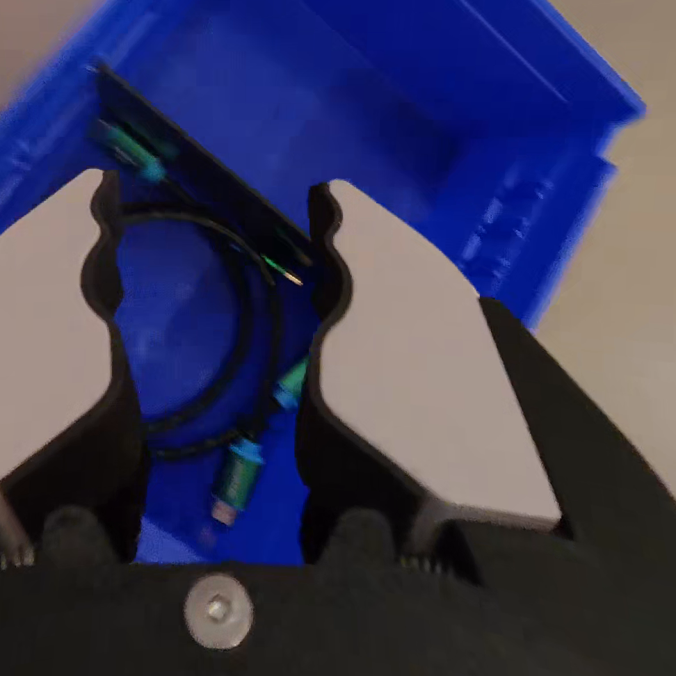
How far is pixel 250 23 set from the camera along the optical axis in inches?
11.03

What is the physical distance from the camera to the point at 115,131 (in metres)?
0.237

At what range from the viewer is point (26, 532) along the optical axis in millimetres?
64

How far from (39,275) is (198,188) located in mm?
190

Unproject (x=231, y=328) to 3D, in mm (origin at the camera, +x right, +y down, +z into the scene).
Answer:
(-60, -7, 301)

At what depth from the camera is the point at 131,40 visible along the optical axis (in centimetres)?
20.5

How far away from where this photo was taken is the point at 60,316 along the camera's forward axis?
0.257 feet

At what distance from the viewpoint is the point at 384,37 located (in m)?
0.295

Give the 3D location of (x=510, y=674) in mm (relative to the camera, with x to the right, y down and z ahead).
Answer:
(13, 26, 56)

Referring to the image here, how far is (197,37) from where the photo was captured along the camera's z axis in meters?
0.267

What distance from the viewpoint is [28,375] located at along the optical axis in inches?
2.79

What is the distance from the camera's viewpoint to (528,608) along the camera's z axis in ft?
0.212

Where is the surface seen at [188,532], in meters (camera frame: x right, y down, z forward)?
(-0.080, 0.095, 0.301)
